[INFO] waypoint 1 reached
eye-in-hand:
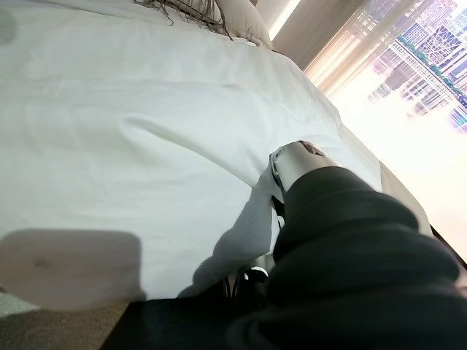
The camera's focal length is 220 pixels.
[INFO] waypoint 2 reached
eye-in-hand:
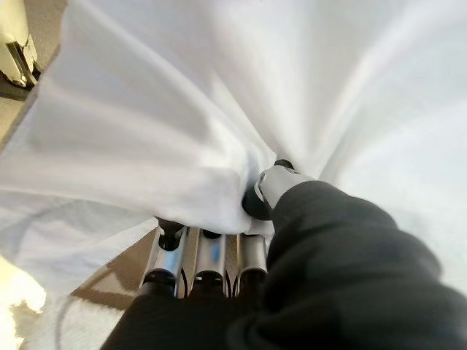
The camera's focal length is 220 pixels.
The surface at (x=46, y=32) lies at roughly 0.436 m from the camera.
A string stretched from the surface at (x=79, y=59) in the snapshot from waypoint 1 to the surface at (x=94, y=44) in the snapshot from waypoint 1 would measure 0.061 m.
